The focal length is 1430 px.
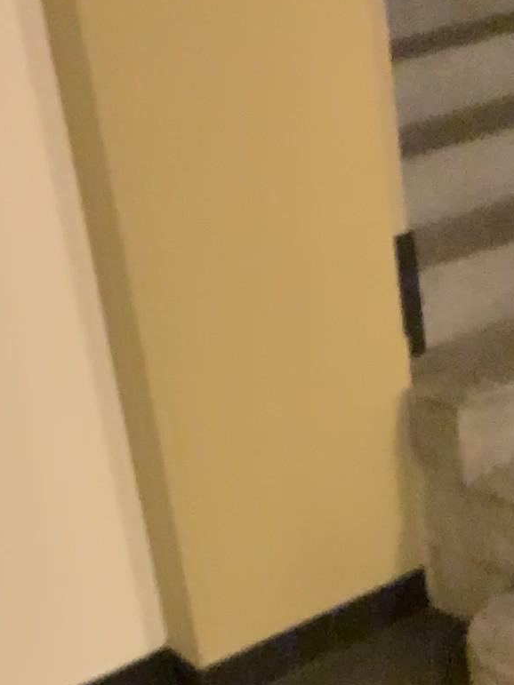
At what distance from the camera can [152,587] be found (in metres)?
2.62

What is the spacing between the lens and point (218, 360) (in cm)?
248

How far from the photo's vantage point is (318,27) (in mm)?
2471

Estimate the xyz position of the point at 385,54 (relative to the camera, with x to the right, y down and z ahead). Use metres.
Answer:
(0.32, -0.71, 3.64)

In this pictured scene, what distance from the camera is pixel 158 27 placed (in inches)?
90.9

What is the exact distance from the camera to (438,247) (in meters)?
3.17

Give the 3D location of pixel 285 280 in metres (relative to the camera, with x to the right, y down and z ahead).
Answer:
(0.05, -0.11, 2.53)

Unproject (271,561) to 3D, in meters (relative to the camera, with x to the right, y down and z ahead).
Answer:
(0.03, 0.40, 2.63)

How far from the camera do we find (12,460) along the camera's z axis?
243cm

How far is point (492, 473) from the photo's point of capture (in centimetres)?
261

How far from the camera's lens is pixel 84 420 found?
248 centimetres

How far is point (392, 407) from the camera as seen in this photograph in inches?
106
